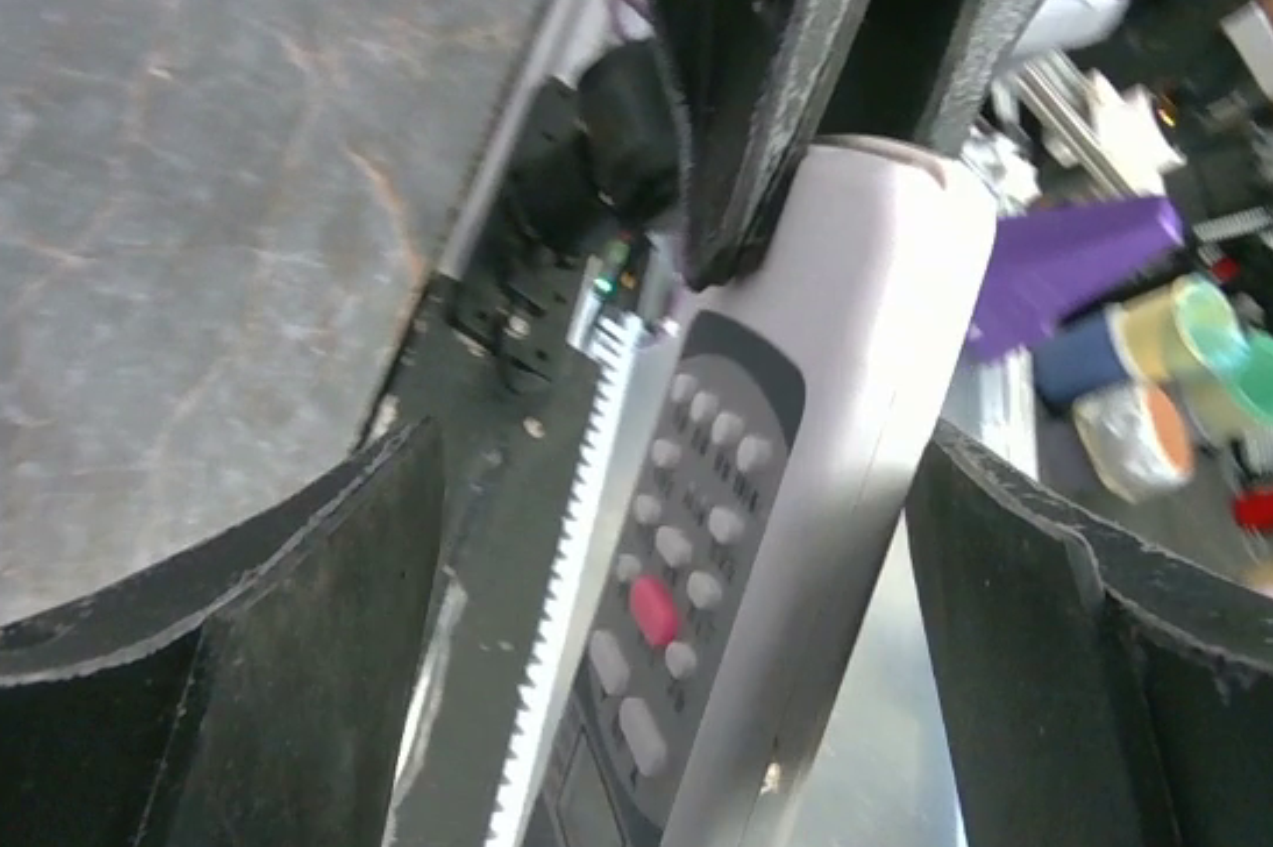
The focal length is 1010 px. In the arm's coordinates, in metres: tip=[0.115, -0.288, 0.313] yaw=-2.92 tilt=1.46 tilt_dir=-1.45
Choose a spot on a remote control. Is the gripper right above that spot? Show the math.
Remote control: at (799, 413)
Going straight down, the gripper lands at: (673, 442)
Error right in the image: about -0.009 m (measured in the arm's xy plane; from this camera angle, the point appears right of the landing spot)
Error up in the image: about -0.010 m (measured in the arm's xy plane; from this camera angle, the point appears above the landing spot)
Image right, in the arm's axes = (cos(yaw), sin(yaw)) = (cos(-2.92), sin(-2.92)) = (-0.976, -0.220)
Image up, in the arm's axes = (-sin(yaw), cos(yaw)) = (0.220, -0.976)
Move = error right * image right + error up * image up = -0.009 * (-0.976, -0.220) + (-0.010) * (0.220, -0.976) = (0.007, 0.012) m
Target = tip + move = (0.115, -0.288) + (0.007, 0.012) = (0.122, -0.276) m
Length of the move = sqrt(0.007^2 + 0.012^2) = 0.014 m
Lined up (within 0.02 m)? 0.014 < 0.02, so yes
